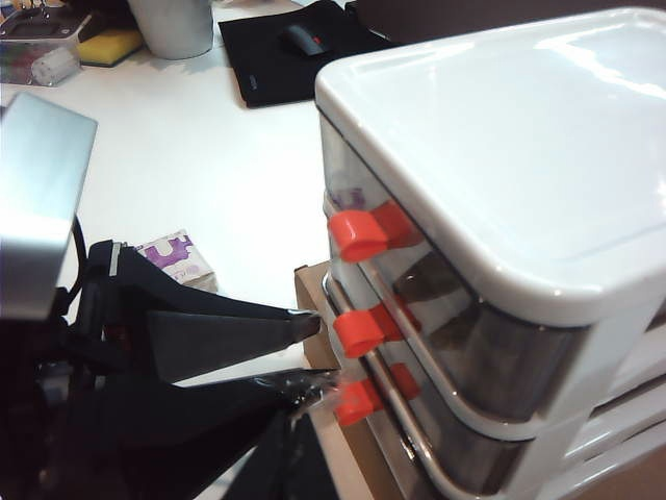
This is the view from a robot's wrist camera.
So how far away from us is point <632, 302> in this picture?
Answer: 9.7 centimeters
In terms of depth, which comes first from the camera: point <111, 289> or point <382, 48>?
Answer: Point <111, 289>
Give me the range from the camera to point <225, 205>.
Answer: 53.4 centimeters
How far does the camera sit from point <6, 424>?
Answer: 13.5 centimeters
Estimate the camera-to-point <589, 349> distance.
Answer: 10.4 centimeters
